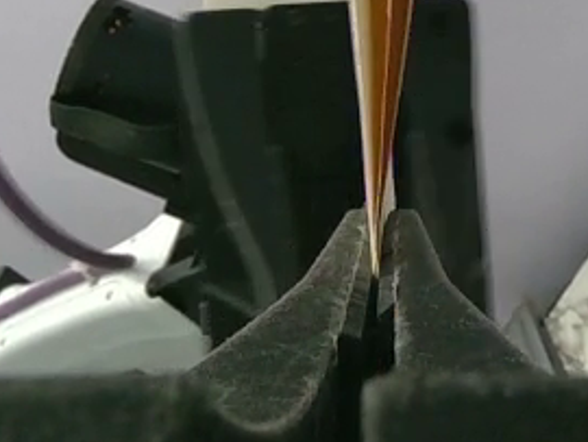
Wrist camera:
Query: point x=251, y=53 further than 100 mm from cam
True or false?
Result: true
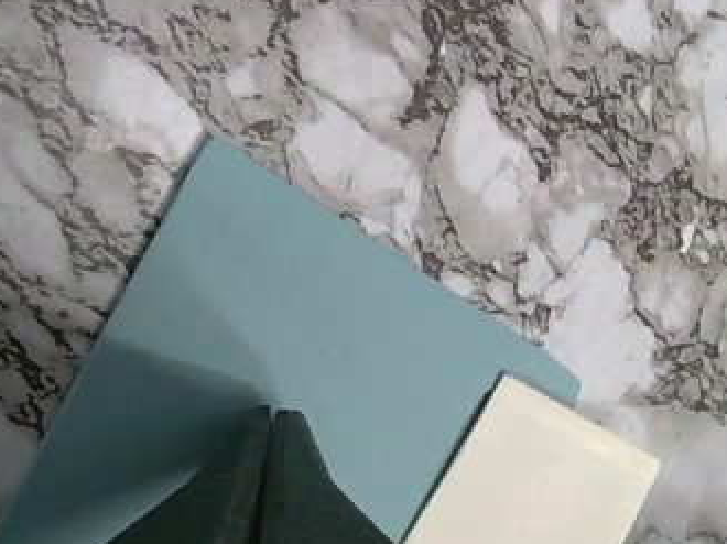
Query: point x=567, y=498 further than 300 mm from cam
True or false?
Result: false
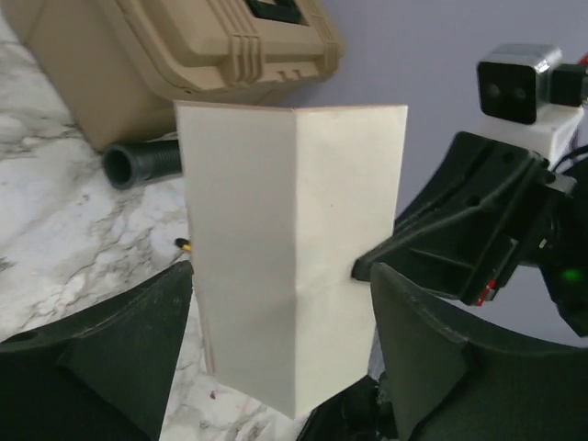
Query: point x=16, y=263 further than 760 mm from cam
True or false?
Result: false
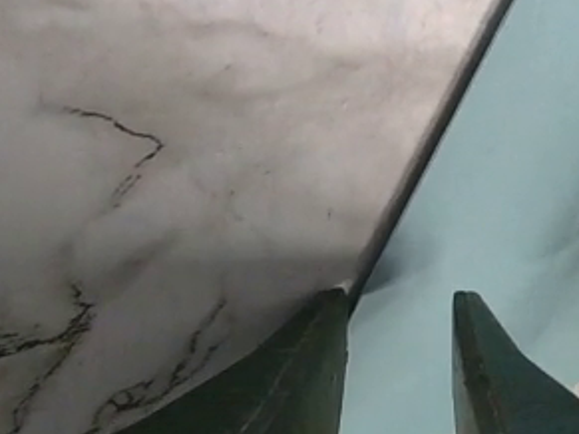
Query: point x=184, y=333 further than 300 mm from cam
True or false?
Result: false
